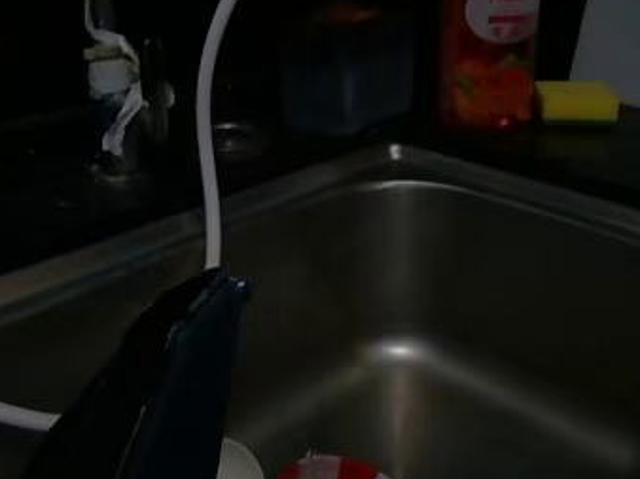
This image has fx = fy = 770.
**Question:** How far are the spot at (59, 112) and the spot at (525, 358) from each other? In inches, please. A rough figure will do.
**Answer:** 18 inches

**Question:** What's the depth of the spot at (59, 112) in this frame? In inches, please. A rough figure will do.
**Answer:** 24 inches

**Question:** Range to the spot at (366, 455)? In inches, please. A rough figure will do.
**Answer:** 27 inches

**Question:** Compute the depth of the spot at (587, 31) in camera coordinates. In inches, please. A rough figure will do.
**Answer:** 33 inches

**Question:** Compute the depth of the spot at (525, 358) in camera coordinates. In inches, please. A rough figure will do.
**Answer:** 27 inches

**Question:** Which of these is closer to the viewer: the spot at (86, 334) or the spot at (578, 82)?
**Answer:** the spot at (86, 334)

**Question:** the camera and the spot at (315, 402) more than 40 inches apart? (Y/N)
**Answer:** N

